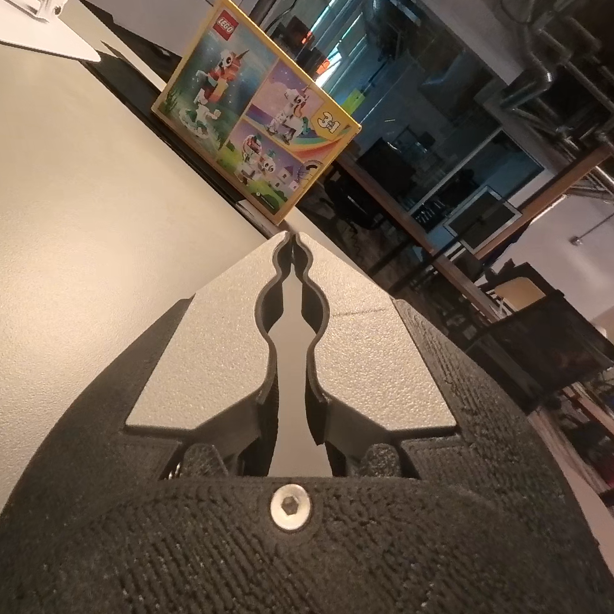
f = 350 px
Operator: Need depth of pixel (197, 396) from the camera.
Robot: roughly 7.2 centimetres
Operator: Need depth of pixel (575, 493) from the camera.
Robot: roughly 52.3 centimetres
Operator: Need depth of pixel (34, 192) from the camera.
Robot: roughly 17.9 centimetres
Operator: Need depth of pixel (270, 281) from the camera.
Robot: roughly 10.3 centimetres
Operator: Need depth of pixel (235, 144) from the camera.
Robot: roughly 36.6 centimetres
